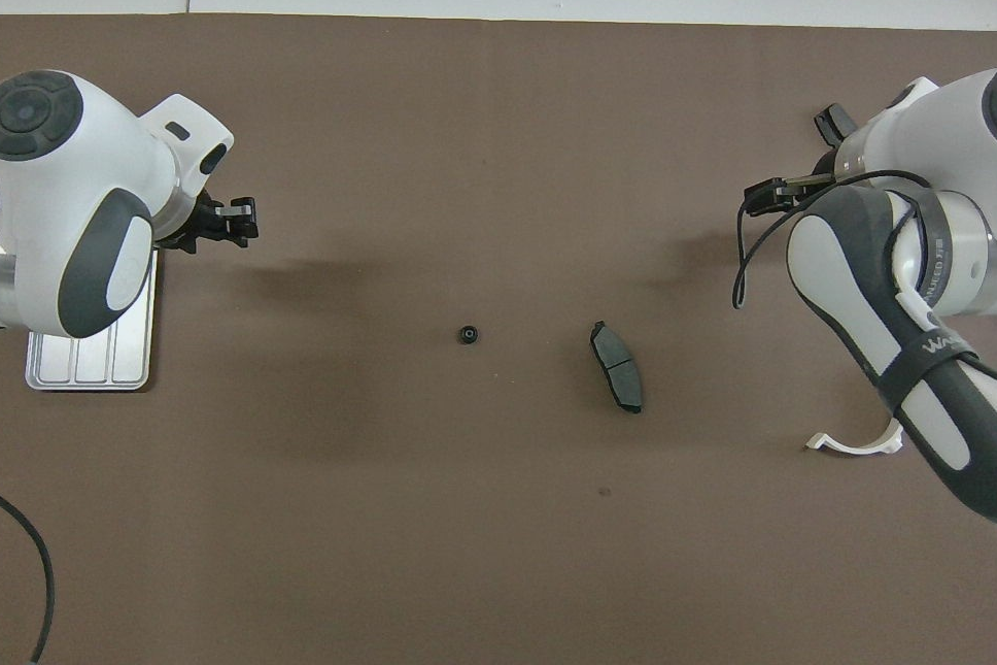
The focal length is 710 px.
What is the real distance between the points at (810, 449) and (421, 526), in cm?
47.9
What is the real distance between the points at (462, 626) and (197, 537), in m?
0.332
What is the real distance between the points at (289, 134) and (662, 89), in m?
0.488
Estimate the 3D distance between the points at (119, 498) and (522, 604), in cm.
49.0
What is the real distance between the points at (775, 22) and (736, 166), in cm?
20.9
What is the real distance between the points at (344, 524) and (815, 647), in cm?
57.2
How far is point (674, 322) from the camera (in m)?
0.881
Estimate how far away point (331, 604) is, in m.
0.826
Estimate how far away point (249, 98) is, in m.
0.912
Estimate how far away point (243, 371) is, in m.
0.863
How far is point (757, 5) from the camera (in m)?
0.941
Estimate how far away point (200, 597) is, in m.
0.821
